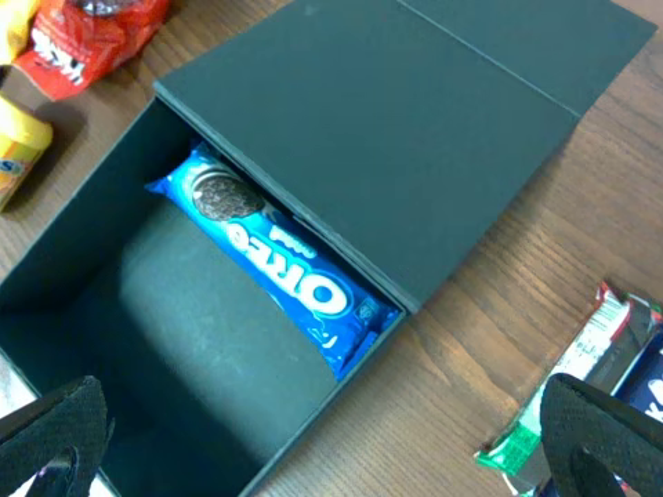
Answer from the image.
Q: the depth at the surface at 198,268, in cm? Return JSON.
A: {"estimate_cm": 32.7}
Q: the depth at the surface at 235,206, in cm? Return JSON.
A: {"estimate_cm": 28.2}
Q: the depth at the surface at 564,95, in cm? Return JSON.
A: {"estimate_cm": 30.0}
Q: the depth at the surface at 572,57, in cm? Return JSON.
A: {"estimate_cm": 30.1}
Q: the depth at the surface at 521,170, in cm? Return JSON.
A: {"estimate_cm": 27.0}
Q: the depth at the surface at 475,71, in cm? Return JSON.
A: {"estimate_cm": 30.4}
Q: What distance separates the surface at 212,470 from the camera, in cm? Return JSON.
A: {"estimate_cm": 30.4}
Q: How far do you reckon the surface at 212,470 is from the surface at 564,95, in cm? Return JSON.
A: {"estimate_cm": 34.6}
